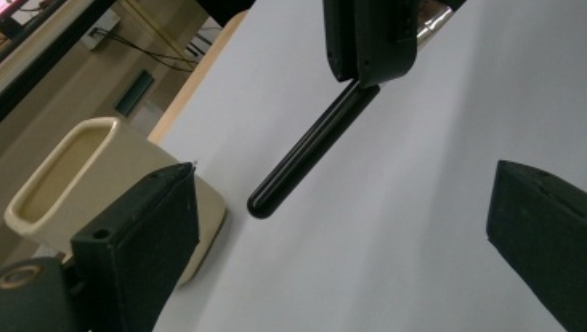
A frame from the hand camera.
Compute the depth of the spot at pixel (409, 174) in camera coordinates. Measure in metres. 0.203 metres
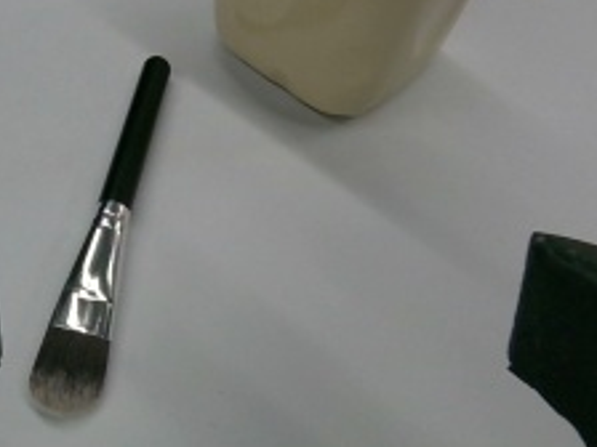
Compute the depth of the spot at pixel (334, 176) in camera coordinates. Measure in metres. 0.220 metres
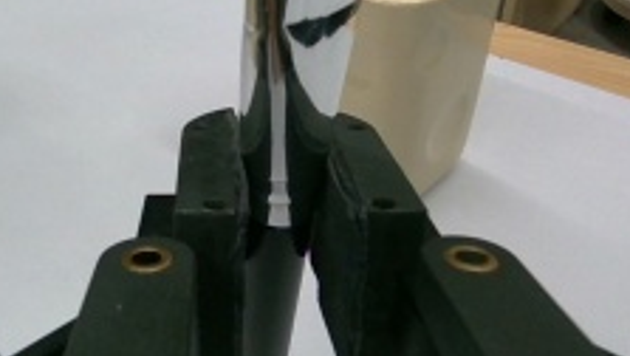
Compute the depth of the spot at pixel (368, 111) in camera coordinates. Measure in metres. 0.238 metres
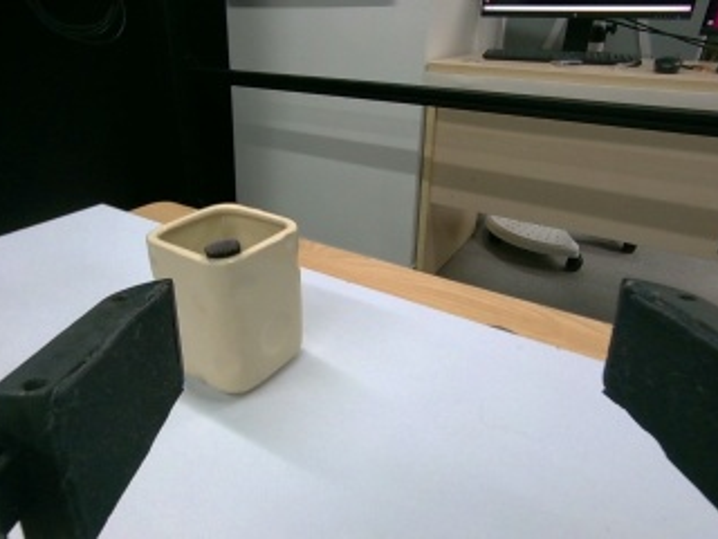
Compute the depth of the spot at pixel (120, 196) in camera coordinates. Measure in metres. 1.386 metres
